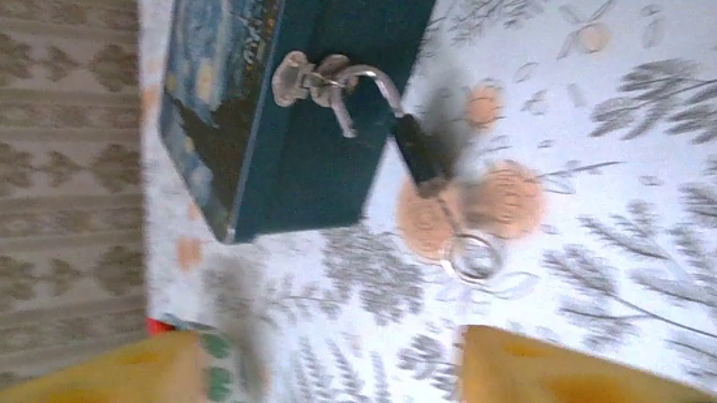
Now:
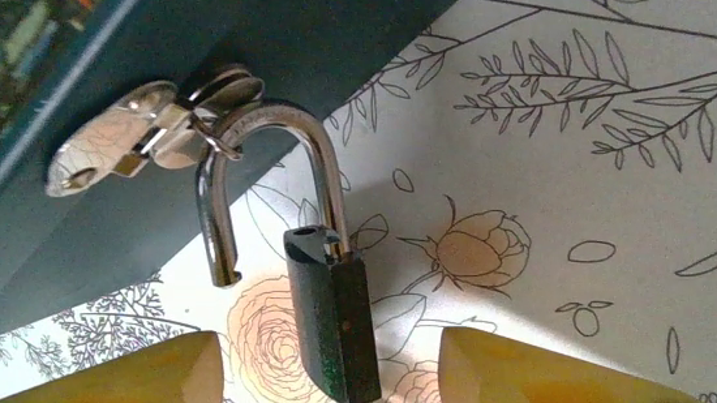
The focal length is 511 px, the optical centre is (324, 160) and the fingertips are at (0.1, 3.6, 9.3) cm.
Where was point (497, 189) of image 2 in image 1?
[479, 70]
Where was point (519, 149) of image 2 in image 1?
[480, 46]
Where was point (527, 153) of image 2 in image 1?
[483, 45]
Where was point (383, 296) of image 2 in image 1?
[455, 154]
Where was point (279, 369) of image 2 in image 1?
[426, 229]
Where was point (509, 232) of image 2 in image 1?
[491, 86]
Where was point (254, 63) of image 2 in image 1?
[337, 50]
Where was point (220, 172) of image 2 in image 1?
[339, 95]
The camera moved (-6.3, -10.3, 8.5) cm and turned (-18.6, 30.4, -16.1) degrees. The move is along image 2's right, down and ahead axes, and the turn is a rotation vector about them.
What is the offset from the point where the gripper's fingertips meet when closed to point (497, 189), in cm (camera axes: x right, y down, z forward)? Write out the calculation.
Match in image 1: (479, 70)
Lens distortion: small
With the camera's turn undone = (479, 70) rotated by (18.6, -30.4, 16.1) degrees = (250, -101)
Parallax in y = -101 - 189 = -290 px
Pixels from centre = -101 - 160 = -261 px
Depth = (focal length * move down - pixels from centre * move ahead) / parallax = (511 * (-10.3) - (-261) * 8.5) / (-290) = (-5263.3 - (-2218.5)) / (-290) = -3044.8 / (-290) = 10.5 cm
Right of the camera = (x - centre x) * depth / focal length = (497 - 324) * 10.5 / 511 = 3.6 cm
Down from the camera = (y - centre y) * depth / focal length = (189 - 160) * 10.5 / 511 = 0.6 cm
Offset = (right, down, depth) - fingertips = (3.6, 0.6, 10.5) - (0.1, 3.6, 9.3) = (3.5, -3.0, 1.2) cm
Would closing now pinch that exact spot? no
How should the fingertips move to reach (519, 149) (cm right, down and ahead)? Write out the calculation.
Match in image 1: (480, 46)
Lens distortion: small
With the camera's turn undone = (480, 46) rotated by (18.6, -30.4, 16.1) degrees = (259, -127)
Parallax in y = -127 - 149 = -276 px
Pixels from centre = -127 - 160 = -287 px
Depth = (focal length * move down - pixels from centre * move ahead) / parallax = (511 * (-10.3) - (-287) * 8.5) / (-276) = (-5263.3 - (-2439.5)) / (-276) = -2823.8 / (-276) = 10.2 cm
Right of the camera = (x - centre x) * depth / focal length = (519 - 324) * 10.2 / 511 = 3.9 cm
Down from the camera = (y - centre y) * depth / focal length = (149 - 160) * 10.2 / 511 = -0.2 cm
Offset = (right, down, depth) - fingertips = (3.9, -0.2, 10.2) - (0.1, 3.6, 9.3) = (3.8, -3.8, 0.9) cm
Would closing now pinch that exact spot? no
